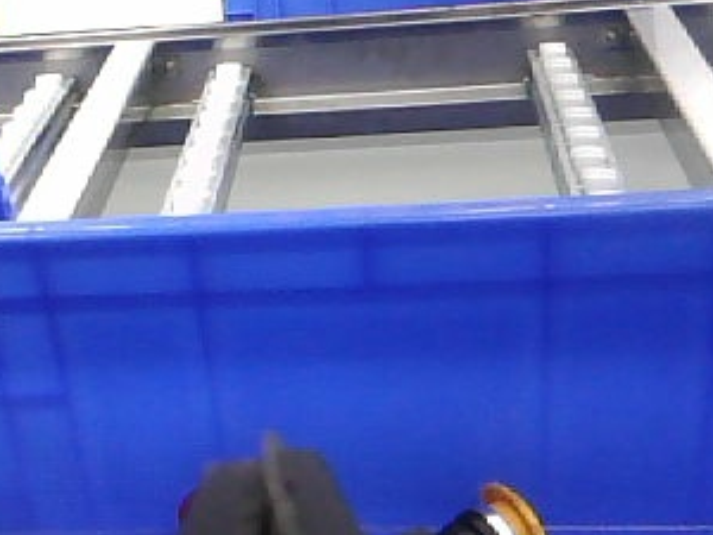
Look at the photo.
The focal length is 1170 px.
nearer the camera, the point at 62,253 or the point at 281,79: The point at 62,253.
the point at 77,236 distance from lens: 46 cm.
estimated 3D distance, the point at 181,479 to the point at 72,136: 48 cm.
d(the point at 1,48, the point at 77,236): 73 cm.
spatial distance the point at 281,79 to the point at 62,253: 69 cm.
